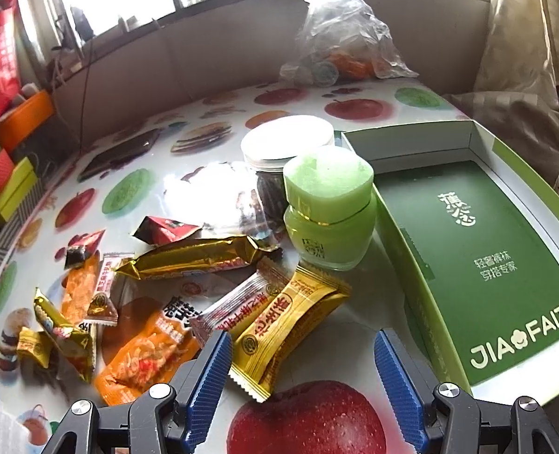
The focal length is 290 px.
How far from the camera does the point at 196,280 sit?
203 mm

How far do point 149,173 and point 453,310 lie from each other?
372mm

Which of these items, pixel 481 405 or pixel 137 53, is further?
pixel 137 53

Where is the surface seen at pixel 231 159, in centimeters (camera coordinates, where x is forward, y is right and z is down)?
(32.5, -5.6, -8.0)

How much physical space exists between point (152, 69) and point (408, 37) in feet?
1.888

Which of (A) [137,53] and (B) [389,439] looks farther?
(A) [137,53]

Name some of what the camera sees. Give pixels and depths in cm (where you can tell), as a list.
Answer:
- clear plastic bag (343, 40)
- white-lidded clear jar (288, 147)
- long gold bar (197, 257): 19.7 cm
- green jar (328, 212): 15.0 cm

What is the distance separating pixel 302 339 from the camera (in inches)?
5.84

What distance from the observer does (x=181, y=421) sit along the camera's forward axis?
6.4 cm

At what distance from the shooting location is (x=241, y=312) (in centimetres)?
15.9

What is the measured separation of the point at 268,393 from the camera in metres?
0.130

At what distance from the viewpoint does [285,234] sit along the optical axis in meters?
0.219

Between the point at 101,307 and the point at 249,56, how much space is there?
56.0 cm

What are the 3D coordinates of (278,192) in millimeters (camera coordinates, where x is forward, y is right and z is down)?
(216, -1, -26)

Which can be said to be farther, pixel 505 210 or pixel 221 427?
pixel 505 210

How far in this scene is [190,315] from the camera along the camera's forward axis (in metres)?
0.178

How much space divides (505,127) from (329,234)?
54.8 cm

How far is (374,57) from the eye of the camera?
1.283 feet
